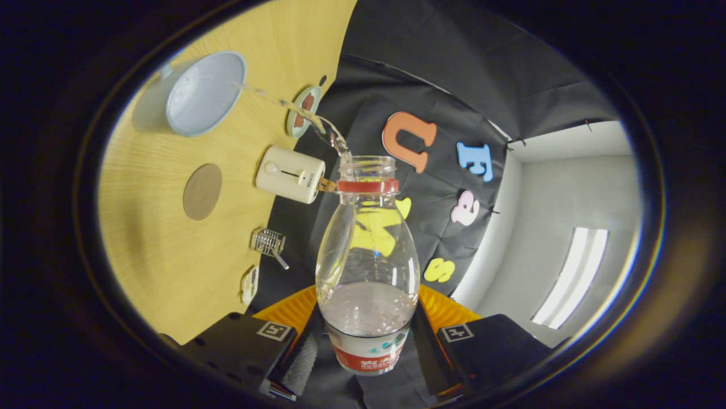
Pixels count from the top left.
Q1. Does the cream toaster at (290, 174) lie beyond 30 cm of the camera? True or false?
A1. True.

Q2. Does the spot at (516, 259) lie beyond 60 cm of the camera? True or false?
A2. True.

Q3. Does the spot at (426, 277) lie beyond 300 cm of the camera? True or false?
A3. False.

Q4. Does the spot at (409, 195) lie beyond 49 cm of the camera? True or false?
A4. True.

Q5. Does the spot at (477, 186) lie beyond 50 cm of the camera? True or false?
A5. True.

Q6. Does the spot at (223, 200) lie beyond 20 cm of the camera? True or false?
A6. True.

